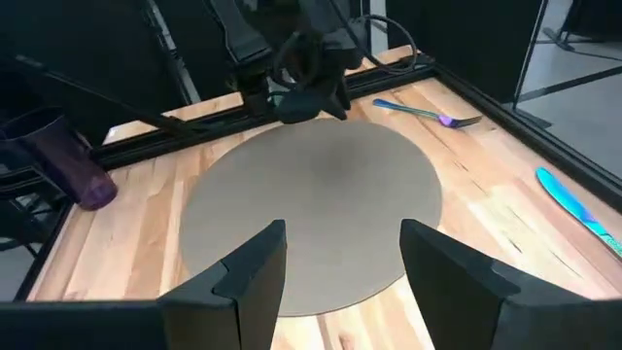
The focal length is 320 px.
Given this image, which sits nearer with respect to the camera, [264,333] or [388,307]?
[264,333]

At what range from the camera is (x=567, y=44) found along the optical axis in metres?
2.301

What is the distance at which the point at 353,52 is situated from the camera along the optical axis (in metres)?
0.402

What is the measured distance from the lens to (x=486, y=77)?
160.5 cm

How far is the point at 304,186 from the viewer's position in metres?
0.480

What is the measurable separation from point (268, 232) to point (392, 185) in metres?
0.378

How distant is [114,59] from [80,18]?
150 mm

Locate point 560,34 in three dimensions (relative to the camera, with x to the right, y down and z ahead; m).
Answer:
(1.854, -1.078, 2.342)

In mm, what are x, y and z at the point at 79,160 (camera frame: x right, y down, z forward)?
(-363, -26, 482)

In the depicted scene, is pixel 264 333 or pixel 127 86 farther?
pixel 127 86

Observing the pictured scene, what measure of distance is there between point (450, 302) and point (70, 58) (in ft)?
4.747

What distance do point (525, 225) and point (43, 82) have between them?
73.3 centimetres

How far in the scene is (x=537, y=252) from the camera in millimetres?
337

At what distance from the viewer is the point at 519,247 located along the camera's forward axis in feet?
1.134

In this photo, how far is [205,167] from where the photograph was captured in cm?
56.3

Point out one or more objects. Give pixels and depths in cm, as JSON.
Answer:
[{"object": "fork", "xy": [427, 115], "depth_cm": 56.0}]

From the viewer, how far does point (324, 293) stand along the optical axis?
0.345 meters

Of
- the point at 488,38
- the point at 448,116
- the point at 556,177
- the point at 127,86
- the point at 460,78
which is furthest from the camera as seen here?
the point at 488,38
